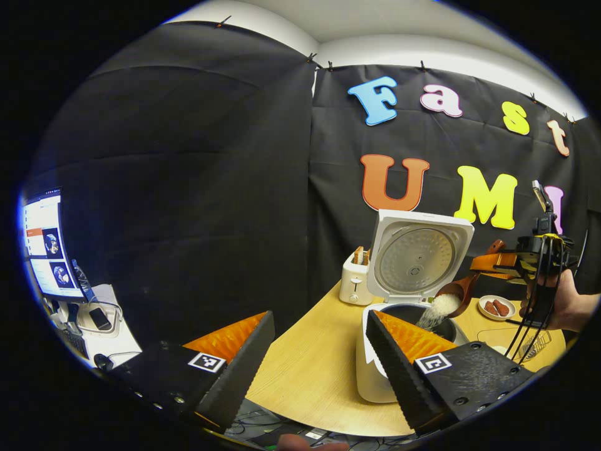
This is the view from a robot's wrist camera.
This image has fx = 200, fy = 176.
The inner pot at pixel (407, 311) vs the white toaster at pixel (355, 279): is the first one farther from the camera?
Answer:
No.
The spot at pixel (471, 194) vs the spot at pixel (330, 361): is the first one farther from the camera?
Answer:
Yes.
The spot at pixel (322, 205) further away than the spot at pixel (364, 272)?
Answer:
Yes.
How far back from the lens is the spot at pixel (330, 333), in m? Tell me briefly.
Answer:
0.49 meters, roughly.
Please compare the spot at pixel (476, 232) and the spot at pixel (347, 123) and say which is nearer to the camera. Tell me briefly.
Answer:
The spot at pixel (476, 232), it seems.
